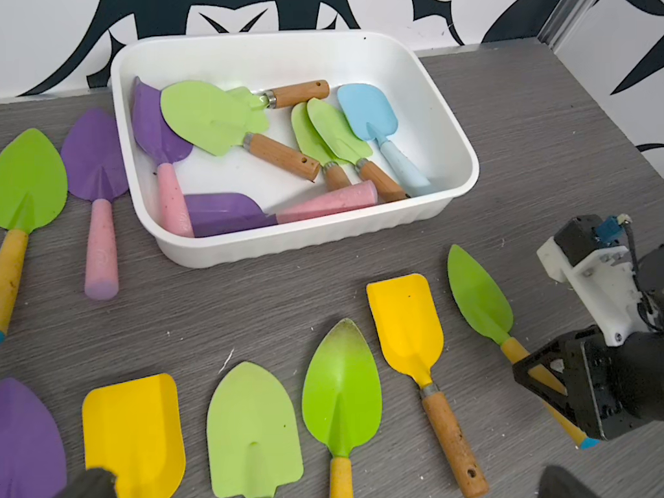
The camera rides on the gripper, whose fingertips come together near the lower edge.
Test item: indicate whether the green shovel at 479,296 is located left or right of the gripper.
Right.

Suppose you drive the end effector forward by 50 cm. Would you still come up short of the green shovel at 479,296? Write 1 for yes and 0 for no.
0

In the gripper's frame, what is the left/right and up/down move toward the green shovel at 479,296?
17.1 cm right and 15.8 cm down.

